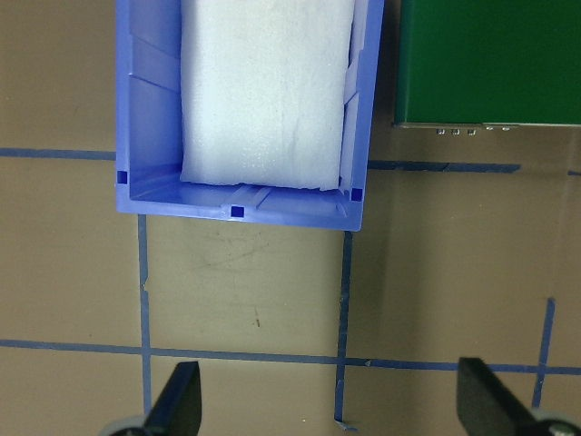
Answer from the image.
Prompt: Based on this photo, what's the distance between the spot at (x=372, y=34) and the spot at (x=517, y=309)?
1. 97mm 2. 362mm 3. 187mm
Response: 2.

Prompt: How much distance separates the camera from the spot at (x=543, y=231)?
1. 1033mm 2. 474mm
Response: 2.

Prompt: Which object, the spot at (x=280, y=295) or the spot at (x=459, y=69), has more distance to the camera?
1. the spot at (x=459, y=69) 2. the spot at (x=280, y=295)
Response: 2.

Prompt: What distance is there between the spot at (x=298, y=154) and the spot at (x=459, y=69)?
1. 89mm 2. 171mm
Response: 2.

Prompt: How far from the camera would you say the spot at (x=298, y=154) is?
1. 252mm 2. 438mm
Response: 2.

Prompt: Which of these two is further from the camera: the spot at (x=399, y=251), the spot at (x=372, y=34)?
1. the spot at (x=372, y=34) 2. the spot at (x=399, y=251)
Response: 2.

